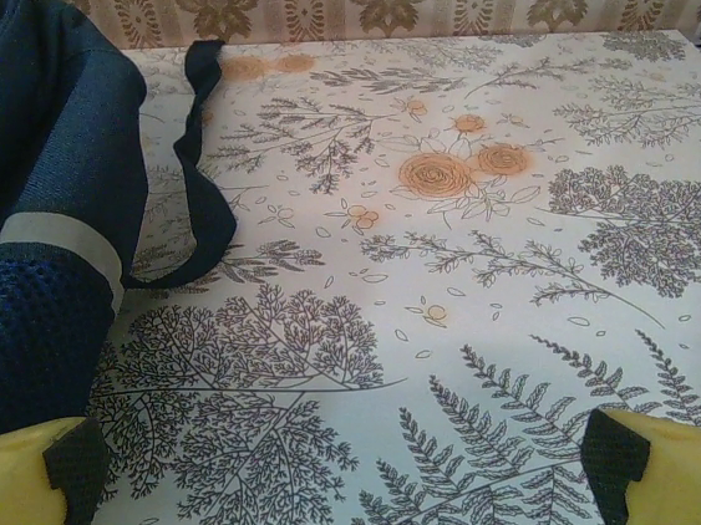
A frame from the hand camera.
<question>For this image, determine the depth of pixel (599, 34). Reply in plain English.</question>
<answer>Depth: 38.1 cm.</answer>
<question>I'm trying to tell which is farther from the camera, pixel (209, 15) or pixel (588, 121). Reply in plain English.</question>
<answer>Pixel (209, 15), I'd say.</answer>
<question>Depth reading at pixel (685, 239)? Reply in plain English.</question>
<answer>I'd say 23.6 cm.</answer>
<question>Quick one: depth of pixel (233, 209)? Reply in plain English.</question>
<answer>Roughly 25.6 cm.</answer>
<question>Is pixel (84, 143) at a shallower depth than pixel (512, 105)? Return a boolean.</question>
<answer>true</answer>
<question>Say how far pixel (84, 143) is from pixel (685, 239). Reply in plain English.</question>
<answer>That's roughly 26.1 cm.</answer>
<question>Pixel (233, 209) and pixel (588, 121): distance? Reply in plain English.</question>
<answer>About 22.3 cm apart.</answer>
